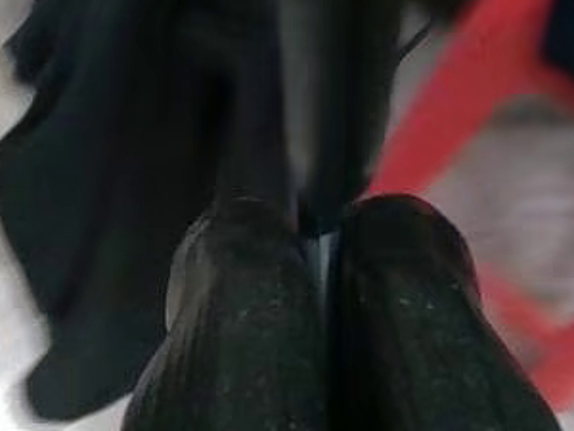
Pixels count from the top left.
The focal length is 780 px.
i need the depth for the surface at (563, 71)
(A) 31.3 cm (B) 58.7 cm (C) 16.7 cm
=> B
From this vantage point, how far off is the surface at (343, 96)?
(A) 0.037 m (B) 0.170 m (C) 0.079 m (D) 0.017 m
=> C
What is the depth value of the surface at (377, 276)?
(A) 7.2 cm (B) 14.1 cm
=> A
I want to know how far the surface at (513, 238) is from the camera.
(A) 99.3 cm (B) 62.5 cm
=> A
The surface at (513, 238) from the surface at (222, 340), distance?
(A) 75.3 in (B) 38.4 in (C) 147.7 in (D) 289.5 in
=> B
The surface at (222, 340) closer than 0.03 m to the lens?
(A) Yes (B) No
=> B
